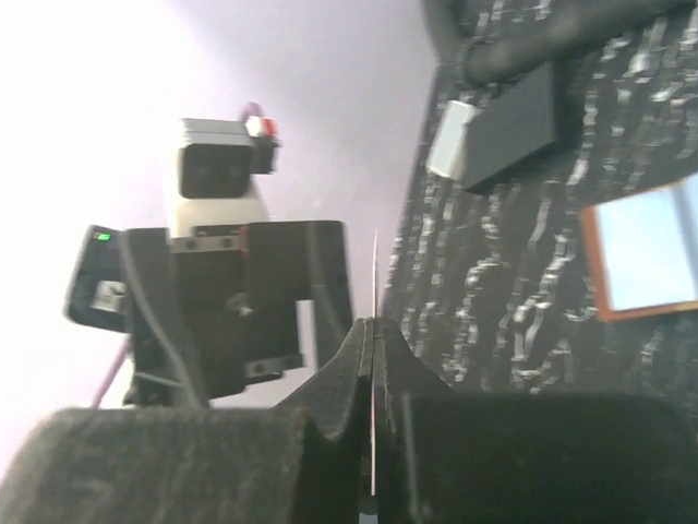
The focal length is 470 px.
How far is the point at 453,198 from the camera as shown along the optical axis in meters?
0.685

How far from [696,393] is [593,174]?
0.220m

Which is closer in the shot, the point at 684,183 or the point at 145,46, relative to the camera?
the point at 684,183

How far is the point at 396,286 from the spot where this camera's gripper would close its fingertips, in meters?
0.667

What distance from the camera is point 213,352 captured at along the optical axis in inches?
11.05

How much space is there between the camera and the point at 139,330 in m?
0.252

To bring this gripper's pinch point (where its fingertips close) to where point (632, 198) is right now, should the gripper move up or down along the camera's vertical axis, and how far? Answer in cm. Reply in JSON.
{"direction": "up", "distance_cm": 7.2}

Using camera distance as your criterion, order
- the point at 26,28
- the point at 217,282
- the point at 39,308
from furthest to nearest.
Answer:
the point at 39,308 > the point at 26,28 > the point at 217,282

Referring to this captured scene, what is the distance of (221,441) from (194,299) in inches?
10.10

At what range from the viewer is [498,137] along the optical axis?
22.03 inches

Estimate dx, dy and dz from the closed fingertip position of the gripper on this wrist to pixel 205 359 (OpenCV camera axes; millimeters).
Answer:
(-85, 37, 129)

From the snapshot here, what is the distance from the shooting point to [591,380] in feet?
1.349

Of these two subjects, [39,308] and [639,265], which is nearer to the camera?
[639,265]

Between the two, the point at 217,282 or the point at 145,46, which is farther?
the point at 145,46

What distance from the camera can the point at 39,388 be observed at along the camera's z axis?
757 millimetres

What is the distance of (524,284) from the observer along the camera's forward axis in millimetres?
514

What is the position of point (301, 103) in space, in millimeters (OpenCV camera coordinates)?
(-78, -266, 802)

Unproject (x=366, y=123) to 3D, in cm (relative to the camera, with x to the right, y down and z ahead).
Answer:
(3.3, -24.5, 84.3)

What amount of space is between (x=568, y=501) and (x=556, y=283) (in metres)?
0.483

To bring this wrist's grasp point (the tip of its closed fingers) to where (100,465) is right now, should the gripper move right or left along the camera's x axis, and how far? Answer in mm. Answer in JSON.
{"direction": "left", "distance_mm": 19}

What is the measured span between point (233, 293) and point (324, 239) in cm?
6.3

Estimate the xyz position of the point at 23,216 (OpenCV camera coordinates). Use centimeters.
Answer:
(-46.6, -6.5, 70.8)

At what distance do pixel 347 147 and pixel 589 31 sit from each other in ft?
1.509

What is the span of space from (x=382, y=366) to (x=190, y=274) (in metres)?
0.203

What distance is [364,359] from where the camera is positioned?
103 millimetres

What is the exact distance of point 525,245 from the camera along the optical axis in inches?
20.55

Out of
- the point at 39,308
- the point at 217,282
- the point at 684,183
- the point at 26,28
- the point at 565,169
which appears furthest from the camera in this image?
the point at 39,308
